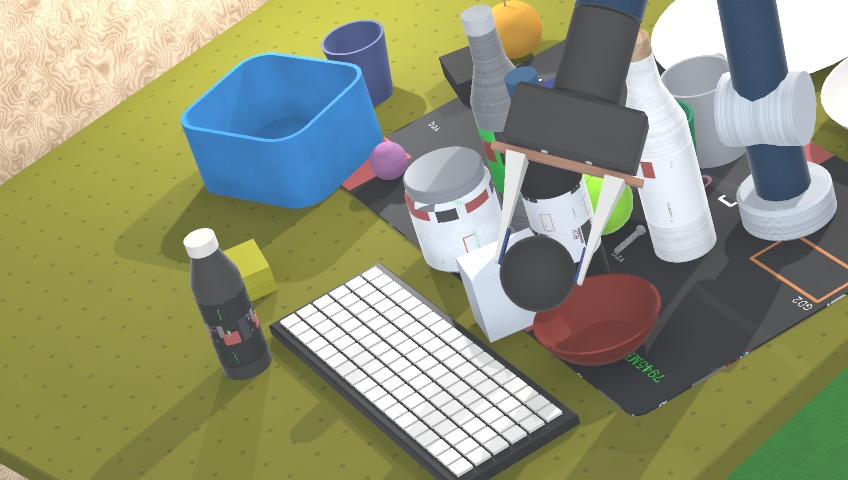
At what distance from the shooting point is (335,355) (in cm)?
236.0

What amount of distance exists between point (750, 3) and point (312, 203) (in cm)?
58.7

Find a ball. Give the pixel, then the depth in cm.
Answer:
(388, 160), 259.2 cm

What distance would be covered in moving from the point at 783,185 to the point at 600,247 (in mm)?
179

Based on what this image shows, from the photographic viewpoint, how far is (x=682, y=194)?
2.318 m

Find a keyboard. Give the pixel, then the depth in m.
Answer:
(423,377), 2.294 m

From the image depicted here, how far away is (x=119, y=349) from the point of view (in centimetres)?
249.9

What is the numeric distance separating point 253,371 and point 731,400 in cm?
48.2

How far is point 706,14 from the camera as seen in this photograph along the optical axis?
2.709 m

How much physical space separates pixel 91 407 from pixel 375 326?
0.291 meters

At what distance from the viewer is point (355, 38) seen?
277.5 centimetres

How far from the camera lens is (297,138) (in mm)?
2578

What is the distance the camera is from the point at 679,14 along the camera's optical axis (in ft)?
8.905

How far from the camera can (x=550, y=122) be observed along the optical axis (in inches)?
73.03

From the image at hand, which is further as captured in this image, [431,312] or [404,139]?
[404,139]

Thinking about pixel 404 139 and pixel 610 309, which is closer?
pixel 610 309

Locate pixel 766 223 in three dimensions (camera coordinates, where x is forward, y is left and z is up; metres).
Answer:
(2.332, -0.318, 0.015)

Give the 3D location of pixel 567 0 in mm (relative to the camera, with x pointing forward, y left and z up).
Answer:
(2837, -162, 270)

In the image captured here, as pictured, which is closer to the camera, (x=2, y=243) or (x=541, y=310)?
(x=541, y=310)
